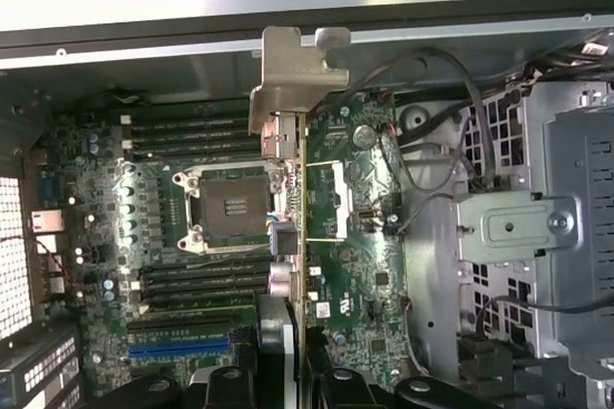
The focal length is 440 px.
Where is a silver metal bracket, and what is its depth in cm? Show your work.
Location: (504, 226)
Edges: (459, 229), (576, 222)
Size in the image = √((576 - 459)² + (229 - 222)²) = 117 px
Actual size ≈ 8.3 cm
Distance = focal length × actual size / size in the image = 440 × 8.3 / 117 = 31.2 cm
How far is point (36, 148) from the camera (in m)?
0.348
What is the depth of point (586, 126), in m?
0.300
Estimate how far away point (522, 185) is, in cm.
31.0
